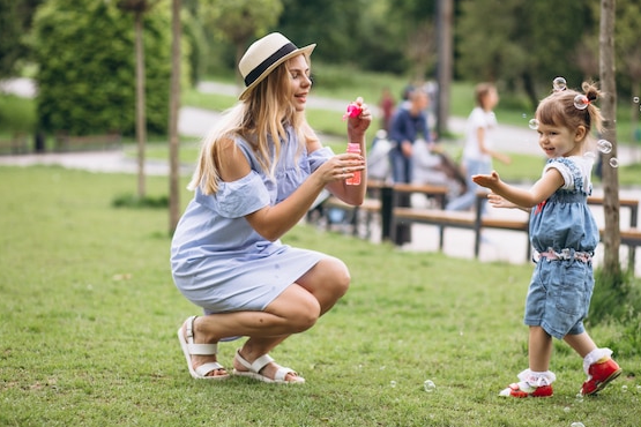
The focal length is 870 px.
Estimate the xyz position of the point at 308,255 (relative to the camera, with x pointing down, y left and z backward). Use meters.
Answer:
(0.22, 0.06, -4.44)

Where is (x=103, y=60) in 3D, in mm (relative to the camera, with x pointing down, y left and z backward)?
(-4632, 6570, -26359)

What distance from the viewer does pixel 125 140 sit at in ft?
88.1

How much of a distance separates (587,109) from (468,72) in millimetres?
33807

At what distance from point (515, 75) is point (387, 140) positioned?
2206 centimetres

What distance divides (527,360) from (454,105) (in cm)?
3305

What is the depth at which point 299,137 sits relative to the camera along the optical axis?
14.7ft

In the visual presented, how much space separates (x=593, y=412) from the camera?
417 cm

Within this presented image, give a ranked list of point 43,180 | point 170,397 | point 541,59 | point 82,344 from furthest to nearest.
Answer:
1. point 541,59
2. point 43,180
3. point 82,344
4. point 170,397

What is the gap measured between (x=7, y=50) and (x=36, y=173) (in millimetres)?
9795

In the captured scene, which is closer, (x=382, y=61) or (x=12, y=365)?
(x=12, y=365)

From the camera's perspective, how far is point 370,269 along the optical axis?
8.23 meters

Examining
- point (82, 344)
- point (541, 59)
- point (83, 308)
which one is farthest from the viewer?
point (541, 59)

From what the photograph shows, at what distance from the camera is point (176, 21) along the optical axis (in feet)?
31.3

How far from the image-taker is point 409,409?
4.14 m

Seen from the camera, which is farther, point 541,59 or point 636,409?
point 541,59

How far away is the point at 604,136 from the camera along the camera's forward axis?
569cm

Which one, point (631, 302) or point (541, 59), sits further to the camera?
point (541, 59)

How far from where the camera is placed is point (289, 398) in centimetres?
423

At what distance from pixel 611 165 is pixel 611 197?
0.79 metres

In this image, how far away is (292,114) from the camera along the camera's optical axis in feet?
14.6

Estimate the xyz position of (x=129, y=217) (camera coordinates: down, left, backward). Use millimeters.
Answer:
(54, 2576, -11796)

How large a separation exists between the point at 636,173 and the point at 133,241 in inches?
493
